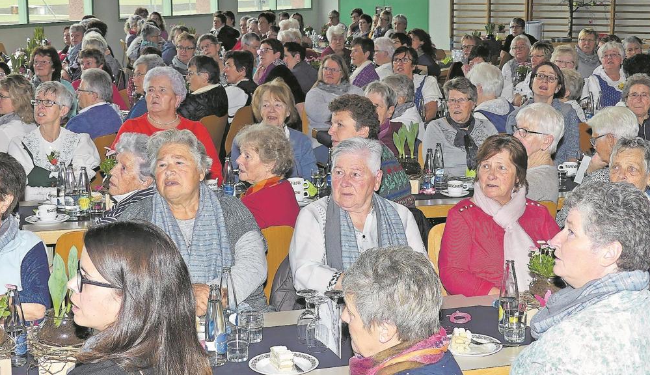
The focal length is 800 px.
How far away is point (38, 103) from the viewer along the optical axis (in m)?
5.72

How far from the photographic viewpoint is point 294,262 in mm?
3733

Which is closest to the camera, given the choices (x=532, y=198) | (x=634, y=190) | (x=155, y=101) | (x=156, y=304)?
(x=156, y=304)

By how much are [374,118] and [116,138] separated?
180cm

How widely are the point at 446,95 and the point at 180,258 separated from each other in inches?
187

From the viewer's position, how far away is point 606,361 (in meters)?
2.12

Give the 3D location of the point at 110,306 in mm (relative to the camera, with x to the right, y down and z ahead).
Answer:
(-549, 305, 2056)

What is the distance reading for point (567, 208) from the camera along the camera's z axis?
280 centimetres

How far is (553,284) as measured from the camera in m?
3.33

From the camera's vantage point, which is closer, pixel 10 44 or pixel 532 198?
pixel 532 198

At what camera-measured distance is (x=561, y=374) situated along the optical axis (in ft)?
6.98

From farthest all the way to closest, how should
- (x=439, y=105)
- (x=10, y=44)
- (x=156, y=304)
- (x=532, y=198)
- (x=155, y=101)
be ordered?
1. (x=10, y=44)
2. (x=439, y=105)
3. (x=155, y=101)
4. (x=532, y=198)
5. (x=156, y=304)

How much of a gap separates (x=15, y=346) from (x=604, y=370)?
192cm

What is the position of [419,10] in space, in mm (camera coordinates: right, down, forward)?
(2517, -4697, 21276)

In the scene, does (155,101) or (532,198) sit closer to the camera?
(532,198)

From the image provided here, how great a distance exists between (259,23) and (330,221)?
11790 mm

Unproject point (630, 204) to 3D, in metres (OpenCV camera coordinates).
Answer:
(0.93, 0.05, 2.45)

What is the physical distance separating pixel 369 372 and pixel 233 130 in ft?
17.1

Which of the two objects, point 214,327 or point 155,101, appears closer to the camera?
point 214,327

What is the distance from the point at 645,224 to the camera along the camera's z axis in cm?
243

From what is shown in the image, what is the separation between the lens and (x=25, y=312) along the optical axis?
310 cm

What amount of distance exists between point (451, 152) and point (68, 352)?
3969 mm

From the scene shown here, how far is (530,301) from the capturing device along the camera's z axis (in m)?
3.28
